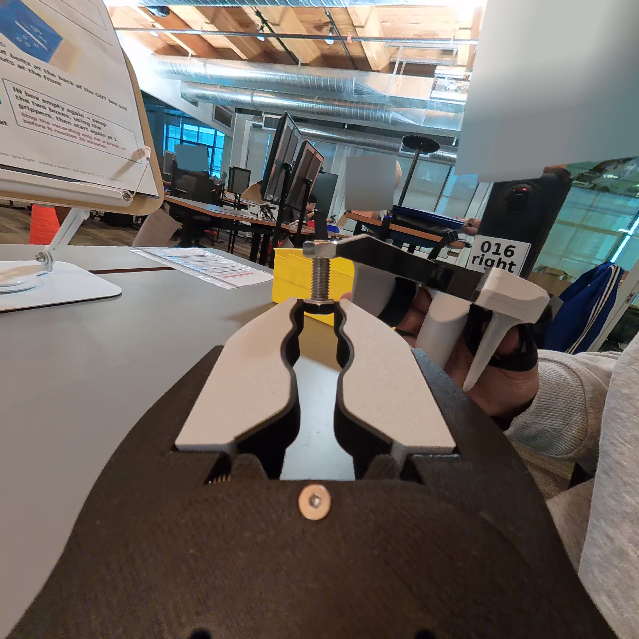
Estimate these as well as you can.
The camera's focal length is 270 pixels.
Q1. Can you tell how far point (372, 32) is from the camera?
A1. 347.9 centimetres.

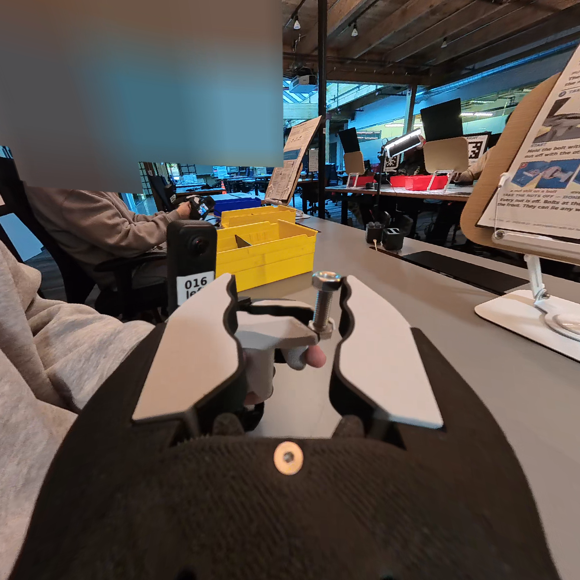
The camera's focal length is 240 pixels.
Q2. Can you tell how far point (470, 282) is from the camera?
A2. 52.0 centimetres.

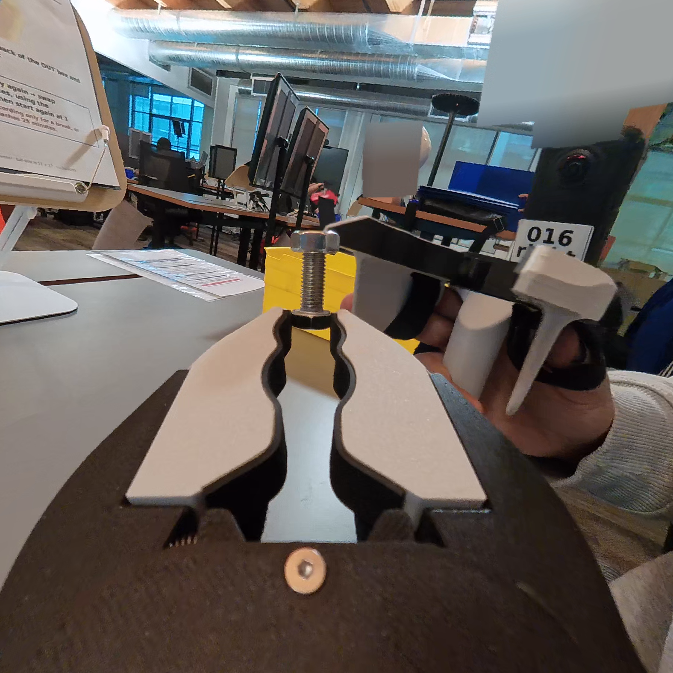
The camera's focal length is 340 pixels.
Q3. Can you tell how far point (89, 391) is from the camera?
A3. 26.6 centimetres.

